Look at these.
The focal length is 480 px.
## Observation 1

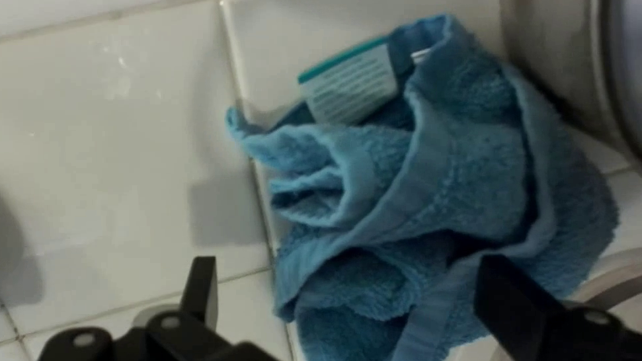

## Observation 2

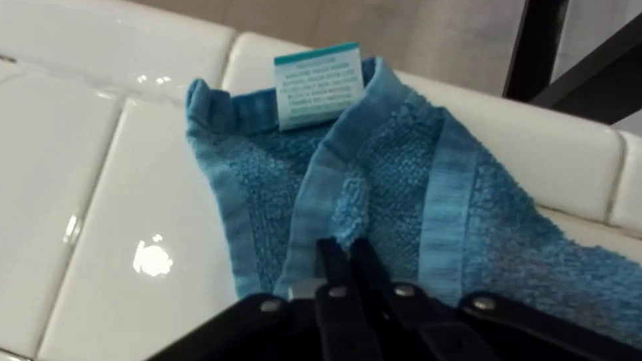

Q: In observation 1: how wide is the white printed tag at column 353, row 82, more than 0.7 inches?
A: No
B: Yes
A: B
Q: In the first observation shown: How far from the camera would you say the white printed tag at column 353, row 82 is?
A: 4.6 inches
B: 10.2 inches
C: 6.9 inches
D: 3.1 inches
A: C
